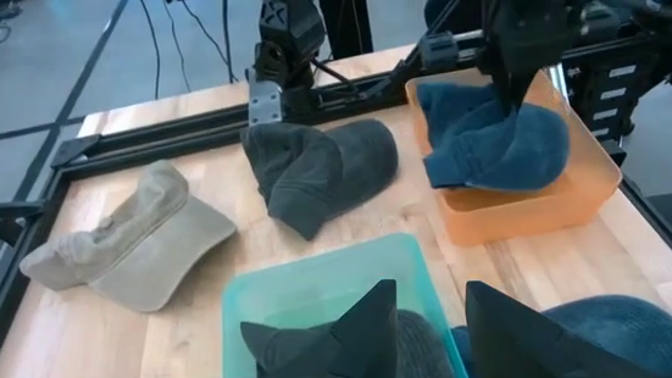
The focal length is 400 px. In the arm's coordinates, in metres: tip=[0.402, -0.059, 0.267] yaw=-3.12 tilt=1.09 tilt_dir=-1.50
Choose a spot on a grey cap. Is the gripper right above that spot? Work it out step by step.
Grey cap: pixel (423, 367)
Spot straight below the gripper: below the image
Offset right in the image ≈ -0.004 m
Offset up in the image ≈ 0.070 m
Image right, in the arm's axes = (cos(yaw), sin(yaw)) = (cos(-3.12), sin(-3.12)) = (-1.000, -0.022)
Image up, in the arm's axes = (-sin(yaw), cos(yaw)) = (0.022, -1.000)
Move = offset right · image right + offset up · image up = -0.004 · (-1.000, -0.022) + 0.070 · (0.022, -1.000) = (0.006, -0.070) m
Target = tip + move = (0.402, -0.059) + (0.006, -0.070) = (0.408, -0.129) m
Length of the move = √(0.006² + (-0.070)²) = 0.070 m
Lined up (within 0.02 m)? 0.070 ≥ 0.02, so no
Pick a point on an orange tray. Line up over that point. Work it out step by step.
Orange tray: pixel (533, 207)
Spot straight below the gripper: below the image
Offset right in the image ≈ 0.120 m
Offset up in the image ≈ 0.229 m
Image right, in the arm's axes = (cos(yaw), sin(yaw)) = (cos(-3.12), sin(-3.12)) = (-1.000, -0.022)
Image up, in the arm's axes = (-sin(yaw), cos(yaw)) = (0.022, -1.000)
Move = offset right · image right + offset up · image up = 0.120 · (-1.000, -0.022) + 0.229 · (0.022, -1.000) = (-0.115, -0.232) m
Target = tip + move = (0.402, -0.059) + (-0.115, -0.232) = (0.287, -0.291) m
Length of the move = √((-0.115)² + (-0.232)²) = 0.259 m
Already lined up (within 0.02 m)? 0.259 ≥ 0.02, so no
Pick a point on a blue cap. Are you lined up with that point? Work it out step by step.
Blue cap: pixel (496, 140)
Spot straight below the gripper: below the image
Offset right in the image ≈ 0.083 m
Offset up in the image ≈ 0.267 m
Image right, in the arm's axes = (cos(yaw), sin(yaw)) = (cos(-3.12), sin(-3.12)) = (-1.000, -0.022)
Image up, in the arm's axes = (-sin(yaw), cos(yaw)) = (0.022, -1.000)
Move = offset right · image right + offset up · image up = 0.083 · (-1.000, -0.022) + 0.267 · (0.022, -1.000) = (-0.077, -0.269) m
Target = tip + move = (0.402, -0.059) + (-0.077, -0.269) = (0.325, -0.328) m
Length of the move = √((-0.077)² + (-0.269)²) = 0.280 m
Lined up (within 0.02 m)? 0.280 ≥ 0.02, so no
